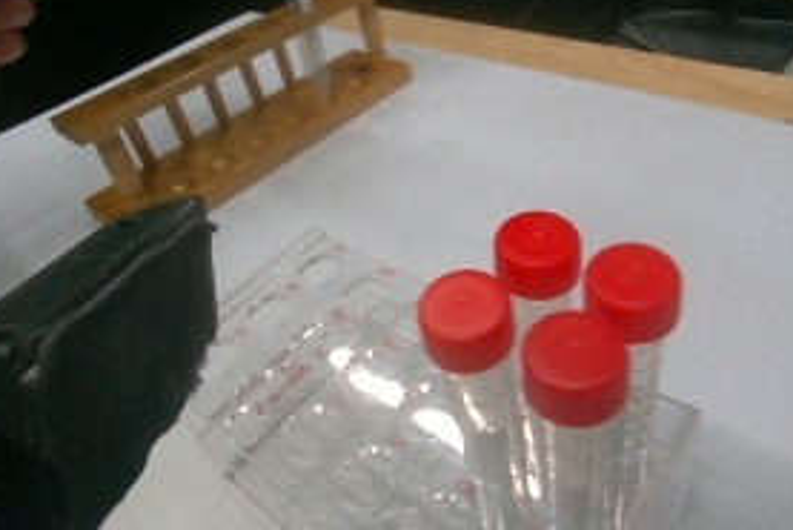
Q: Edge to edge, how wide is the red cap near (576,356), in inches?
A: 0.8
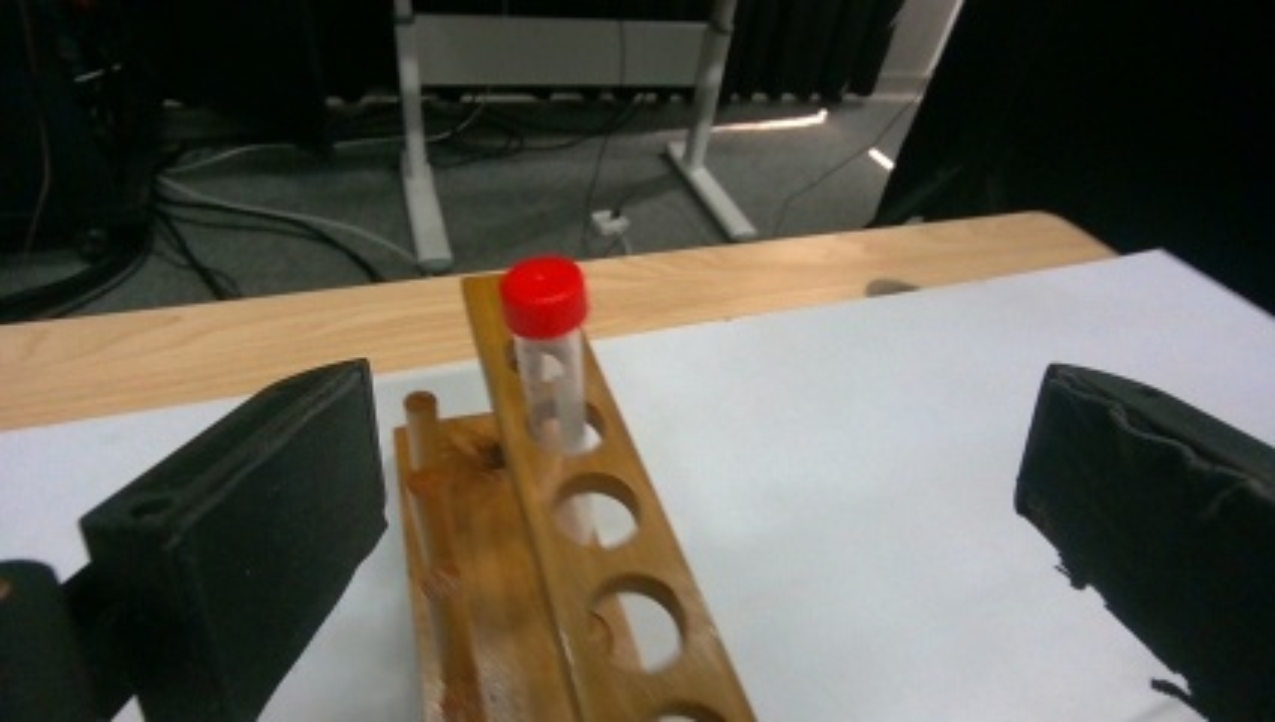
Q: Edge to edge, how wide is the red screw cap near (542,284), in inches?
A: 0.8
